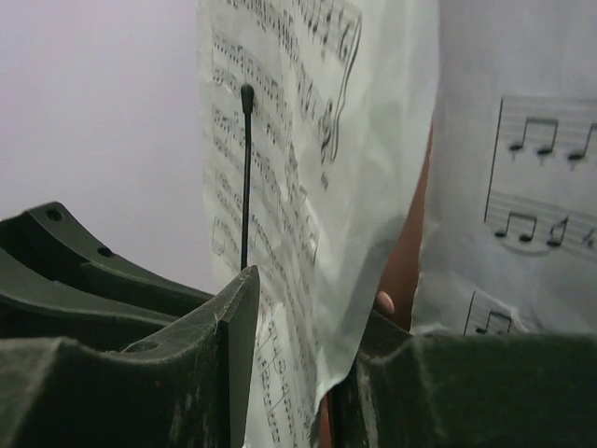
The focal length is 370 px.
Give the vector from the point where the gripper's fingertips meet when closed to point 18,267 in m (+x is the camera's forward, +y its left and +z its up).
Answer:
(0.006, 0.116, 0.002)

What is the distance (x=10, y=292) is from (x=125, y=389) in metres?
0.133

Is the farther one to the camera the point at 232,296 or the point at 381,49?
the point at 232,296

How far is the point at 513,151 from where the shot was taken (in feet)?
0.214

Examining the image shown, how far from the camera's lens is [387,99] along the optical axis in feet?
0.241

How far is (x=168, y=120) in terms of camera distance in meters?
0.563

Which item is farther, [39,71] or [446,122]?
[39,71]

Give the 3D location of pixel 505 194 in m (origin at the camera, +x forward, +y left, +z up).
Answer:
(0.068, -0.038, 0.006)

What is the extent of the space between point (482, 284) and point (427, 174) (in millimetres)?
27

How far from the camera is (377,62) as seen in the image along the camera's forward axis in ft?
0.241

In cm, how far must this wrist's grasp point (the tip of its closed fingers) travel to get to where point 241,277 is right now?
2.5

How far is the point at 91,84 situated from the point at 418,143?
57.4cm

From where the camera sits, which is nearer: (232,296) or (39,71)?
(232,296)

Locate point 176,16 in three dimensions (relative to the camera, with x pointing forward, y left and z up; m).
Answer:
(0.513, 0.177, 0.298)

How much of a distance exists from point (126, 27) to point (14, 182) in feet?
0.906

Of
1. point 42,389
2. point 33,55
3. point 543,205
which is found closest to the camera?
point 42,389

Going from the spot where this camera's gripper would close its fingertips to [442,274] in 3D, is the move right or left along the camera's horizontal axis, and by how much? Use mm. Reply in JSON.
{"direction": "right", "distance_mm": 39}

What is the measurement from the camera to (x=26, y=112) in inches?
19.63

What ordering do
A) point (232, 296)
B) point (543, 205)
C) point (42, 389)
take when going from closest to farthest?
point (42, 389) → point (543, 205) → point (232, 296)

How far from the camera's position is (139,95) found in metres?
0.536

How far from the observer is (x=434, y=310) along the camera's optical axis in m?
0.090

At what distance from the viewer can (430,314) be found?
0.301ft

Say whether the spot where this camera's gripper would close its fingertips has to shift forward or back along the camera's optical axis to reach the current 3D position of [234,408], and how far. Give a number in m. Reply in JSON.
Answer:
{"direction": "back", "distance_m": 0.050}

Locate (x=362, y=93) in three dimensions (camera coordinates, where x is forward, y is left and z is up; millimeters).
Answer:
(78, -13, 28)

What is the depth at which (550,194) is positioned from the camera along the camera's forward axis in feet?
0.202

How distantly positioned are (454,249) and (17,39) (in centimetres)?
60.8

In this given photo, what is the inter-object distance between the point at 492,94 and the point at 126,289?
170 mm
